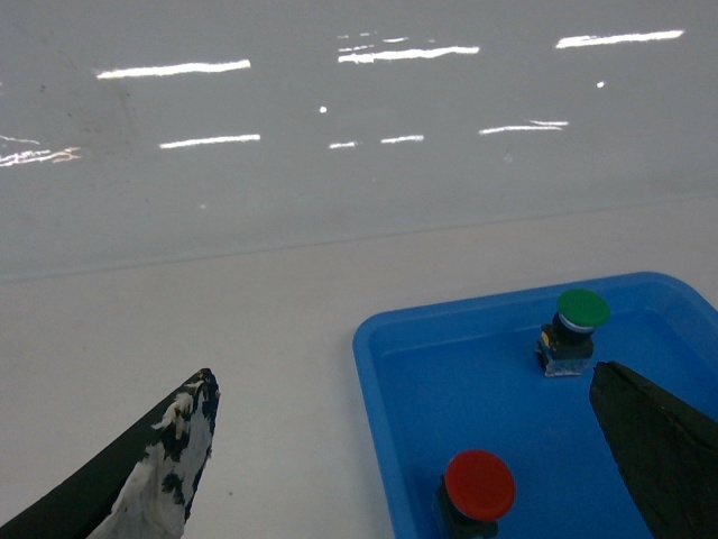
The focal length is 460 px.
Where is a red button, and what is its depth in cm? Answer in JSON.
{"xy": [479, 482], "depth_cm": 25.1}
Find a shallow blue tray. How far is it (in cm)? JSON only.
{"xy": [452, 378], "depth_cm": 38.8}
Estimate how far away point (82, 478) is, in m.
0.068
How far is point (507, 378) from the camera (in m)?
0.387
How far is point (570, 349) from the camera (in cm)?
36.3
